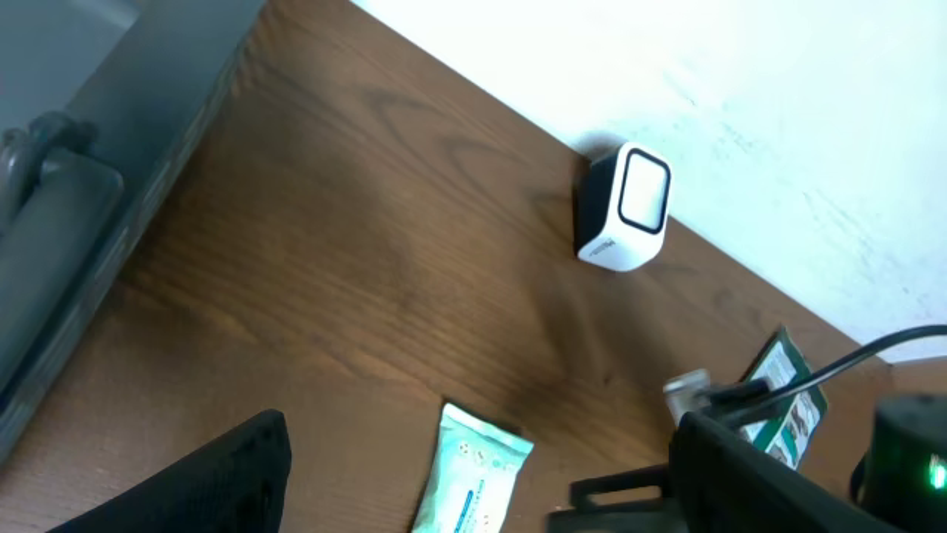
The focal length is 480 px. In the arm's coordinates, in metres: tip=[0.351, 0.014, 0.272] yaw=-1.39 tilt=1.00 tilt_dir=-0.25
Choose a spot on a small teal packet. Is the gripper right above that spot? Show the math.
Small teal packet: at (481, 456)
Spot straight below the gripper: (238, 461)
Gap right in the image ~ 0.189 m
Gap up in the image ~ 0.008 m
Image right, in the arm's axes = (cos(yaw), sin(yaw)) = (cos(-1.39), sin(-1.39)) = (0.180, -0.984)
Image up, in the arm's axes = (-sin(yaw), cos(yaw)) = (0.984, 0.180)
Move = gap right * image right + gap up * image up = 0.189 * (0.180, -0.984) + 0.008 * (0.984, 0.180) = (0.042, -0.185) m
Goal = tip + move = (0.351, 0.014) + (0.042, -0.185) = (0.393, -0.171) m
Distance to move = sqrt(0.042**2 + (-0.185)**2) = 0.190 m
Lined up (within 0.02 m)? 0.190 >= 0.02, so no
